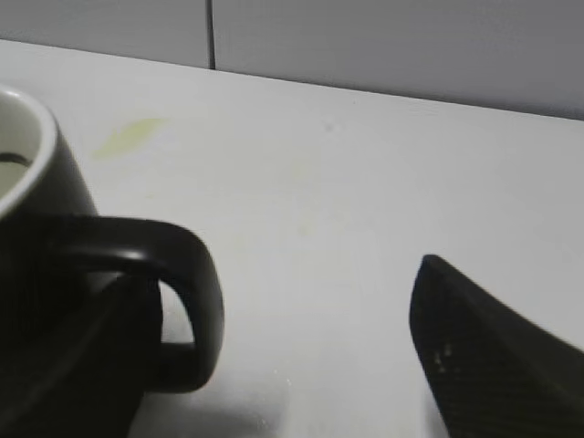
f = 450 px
does the tool need to go right to center on the mug at pixel column 56, row 241
Reply YES or NO.
NO
Measure how far the mug at pixel column 56, row 241 sits above or below the gripper's centerline in the wrist view. Answer in cm.
The mug at pixel column 56, row 241 is 2.8 cm up.
